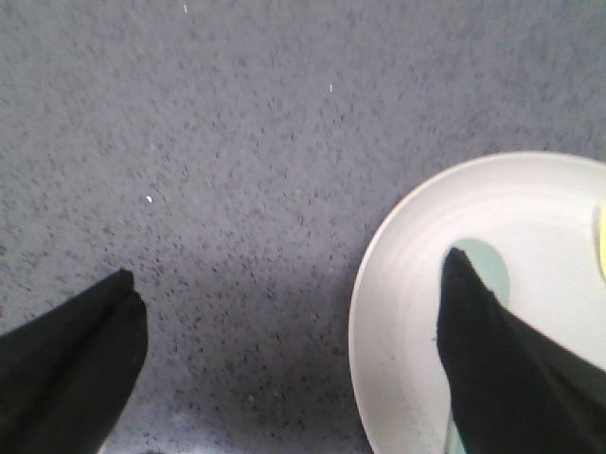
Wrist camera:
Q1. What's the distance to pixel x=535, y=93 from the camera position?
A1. 33.0 cm

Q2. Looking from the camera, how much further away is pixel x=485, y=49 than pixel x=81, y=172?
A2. 5.3 cm

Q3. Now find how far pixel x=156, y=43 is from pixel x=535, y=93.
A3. 27.4 cm

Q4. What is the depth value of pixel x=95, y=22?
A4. 35.0 cm

